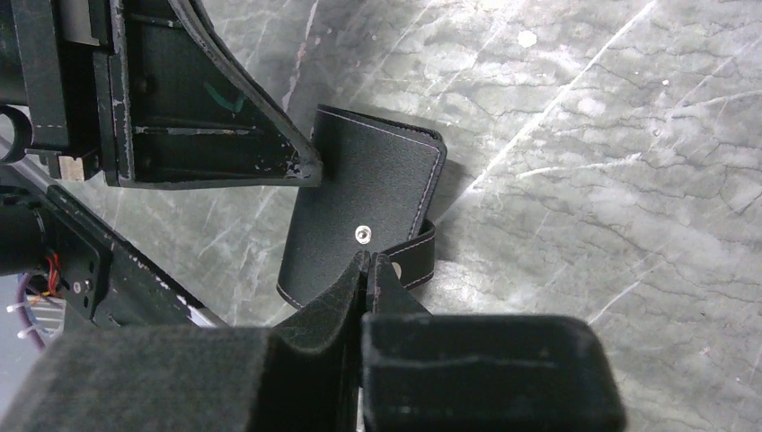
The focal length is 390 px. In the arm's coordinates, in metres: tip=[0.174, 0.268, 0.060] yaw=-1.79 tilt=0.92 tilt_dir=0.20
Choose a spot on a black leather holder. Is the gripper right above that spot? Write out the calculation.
Black leather holder: pixel (385, 157)
Where the gripper would land: (403, 253)
Offset right in the picture ≈ -0.012 m
Offset up in the picture ≈ 0.043 m
Picture right, in the arm's axes = (cos(yaw), sin(yaw)) = (cos(-1.79), sin(-1.79)) = (-0.217, -0.976)
Picture up, in the arm's axes = (-sin(yaw), cos(yaw)) = (0.976, -0.217)
Move = offset right * picture right + offset up * picture up = -0.012 * (-0.217, -0.976) + 0.043 * (0.976, -0.217) = (0.045, 0.002) m
Goal = tip + move = (0.174, 0.268) + (0.045, 0.002) = (0.219, 0.270) m
Distance to move = sqrt(0.045^2 + 0.002^2) = 0.045 m
Lined up (within 0.02 m)? 0.045 >= 0.02, so no
